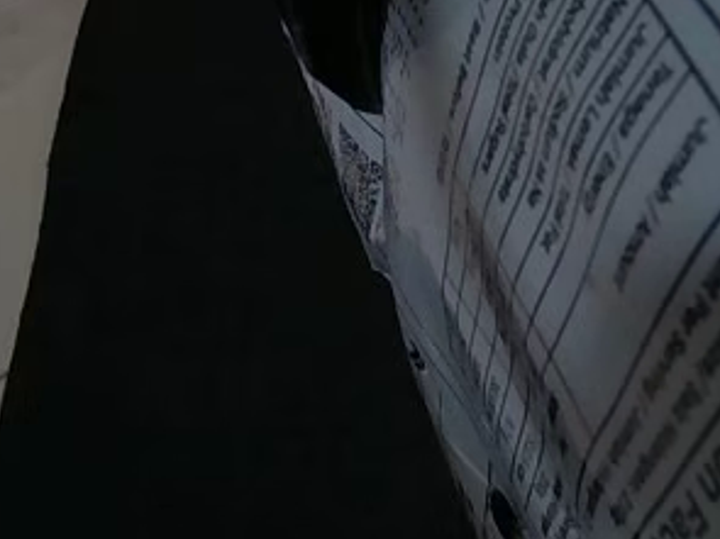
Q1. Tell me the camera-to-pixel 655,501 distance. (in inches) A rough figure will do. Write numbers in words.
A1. Three inches.

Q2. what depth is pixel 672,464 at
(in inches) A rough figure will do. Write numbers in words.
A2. Three inches.

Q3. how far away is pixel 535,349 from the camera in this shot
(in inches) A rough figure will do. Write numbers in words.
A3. Three inches.

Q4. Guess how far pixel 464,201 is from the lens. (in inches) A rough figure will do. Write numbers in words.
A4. Three inches.

